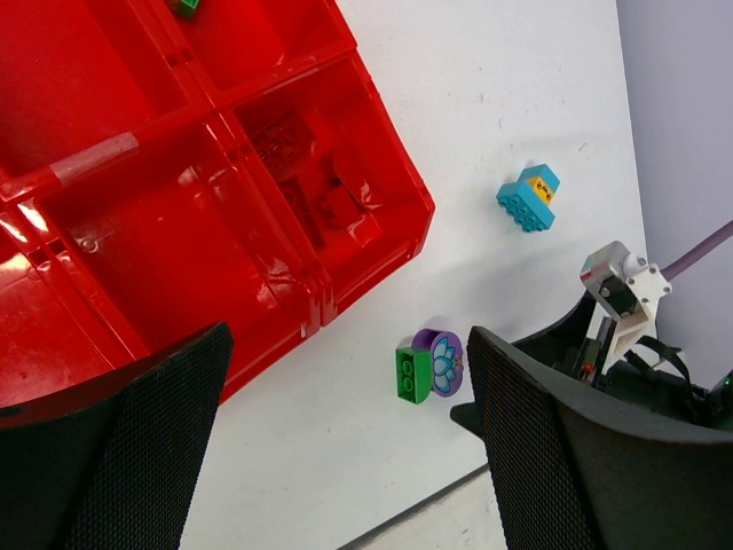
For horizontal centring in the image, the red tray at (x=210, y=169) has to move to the right.
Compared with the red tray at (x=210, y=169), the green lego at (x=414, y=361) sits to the right in the photo.
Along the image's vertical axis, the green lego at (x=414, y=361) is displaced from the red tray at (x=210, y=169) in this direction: down.
